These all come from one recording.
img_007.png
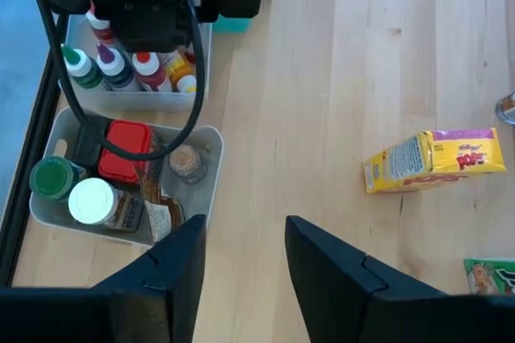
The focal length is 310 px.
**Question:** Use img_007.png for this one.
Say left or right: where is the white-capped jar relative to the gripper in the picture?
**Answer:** Left

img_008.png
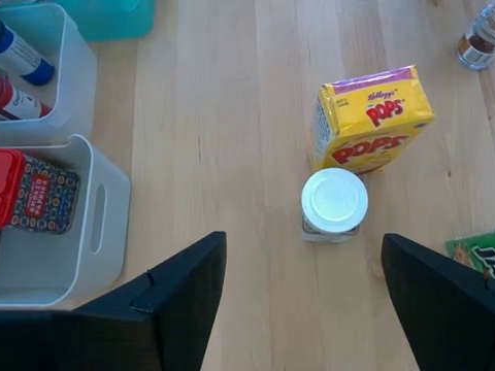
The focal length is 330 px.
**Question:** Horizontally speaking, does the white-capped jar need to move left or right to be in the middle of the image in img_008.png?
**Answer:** Left

